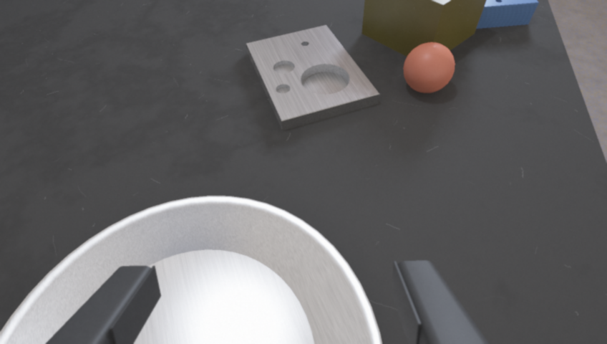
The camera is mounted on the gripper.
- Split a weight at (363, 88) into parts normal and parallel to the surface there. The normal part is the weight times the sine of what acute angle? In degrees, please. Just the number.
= 90
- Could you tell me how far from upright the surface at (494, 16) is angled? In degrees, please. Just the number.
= 0
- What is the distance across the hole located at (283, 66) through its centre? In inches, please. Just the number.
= 0.8
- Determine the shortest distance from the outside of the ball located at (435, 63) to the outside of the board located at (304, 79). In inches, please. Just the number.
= 1.1
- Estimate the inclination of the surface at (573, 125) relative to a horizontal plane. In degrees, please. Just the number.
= 0
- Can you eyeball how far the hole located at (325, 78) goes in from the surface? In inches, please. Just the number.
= 0.4
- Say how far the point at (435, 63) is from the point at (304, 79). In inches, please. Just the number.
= 4.7
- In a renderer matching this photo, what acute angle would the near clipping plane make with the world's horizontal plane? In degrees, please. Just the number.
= 38
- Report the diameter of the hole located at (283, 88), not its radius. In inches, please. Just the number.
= 0.5
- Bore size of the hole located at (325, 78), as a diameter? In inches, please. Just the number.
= 1.8
